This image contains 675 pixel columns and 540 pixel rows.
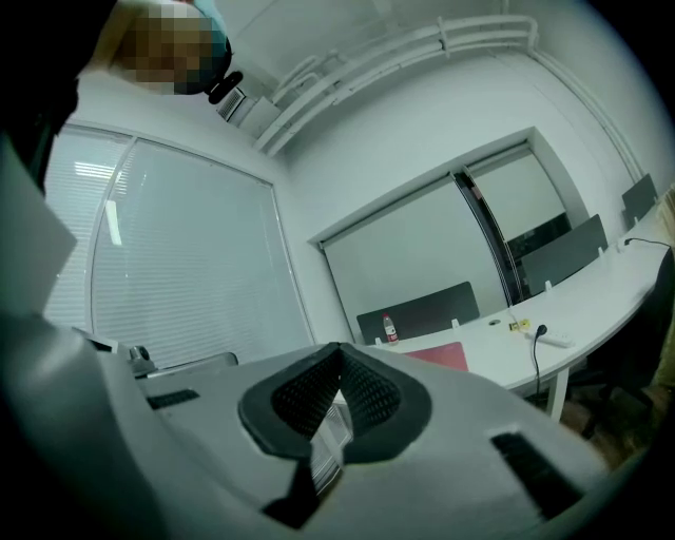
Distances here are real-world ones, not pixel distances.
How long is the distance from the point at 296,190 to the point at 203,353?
1.63 meters

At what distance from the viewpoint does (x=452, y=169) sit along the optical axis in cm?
93.9

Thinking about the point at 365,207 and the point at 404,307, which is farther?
the point at 365,207

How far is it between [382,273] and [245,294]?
103.0 cm

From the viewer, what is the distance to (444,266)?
1.04 m

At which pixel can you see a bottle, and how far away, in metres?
(390, 329), 1.022 metres

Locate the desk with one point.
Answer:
(591,295)

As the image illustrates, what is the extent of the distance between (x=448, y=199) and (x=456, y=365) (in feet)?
3.56

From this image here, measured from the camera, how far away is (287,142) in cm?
174.3

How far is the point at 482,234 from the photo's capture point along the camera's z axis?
888 mm

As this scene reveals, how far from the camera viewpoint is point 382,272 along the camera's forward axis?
4.267ft

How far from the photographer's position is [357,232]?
1.41 m

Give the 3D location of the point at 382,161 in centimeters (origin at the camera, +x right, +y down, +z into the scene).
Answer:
(36.2, -83.0, 111.8)

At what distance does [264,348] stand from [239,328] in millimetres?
193

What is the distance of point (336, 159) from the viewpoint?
1.34 m

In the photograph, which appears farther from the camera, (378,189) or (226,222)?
(378,189)

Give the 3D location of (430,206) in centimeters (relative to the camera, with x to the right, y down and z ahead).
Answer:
(71.5, -45.6, 107.5)

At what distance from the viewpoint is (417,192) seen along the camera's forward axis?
1.12m

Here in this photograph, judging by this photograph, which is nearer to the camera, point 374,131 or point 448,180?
point 448,180
